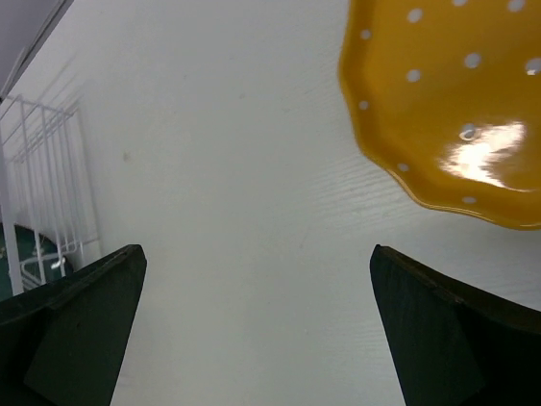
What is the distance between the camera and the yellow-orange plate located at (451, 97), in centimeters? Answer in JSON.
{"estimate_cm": 22}
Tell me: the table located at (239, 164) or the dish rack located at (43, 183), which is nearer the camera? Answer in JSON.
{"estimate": "table"}
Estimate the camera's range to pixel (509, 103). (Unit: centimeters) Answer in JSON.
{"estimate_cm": 20}
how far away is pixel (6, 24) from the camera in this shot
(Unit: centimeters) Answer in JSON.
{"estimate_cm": 60}
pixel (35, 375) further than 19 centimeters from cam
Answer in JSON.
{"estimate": false}
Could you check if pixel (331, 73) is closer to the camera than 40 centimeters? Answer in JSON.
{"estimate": true}
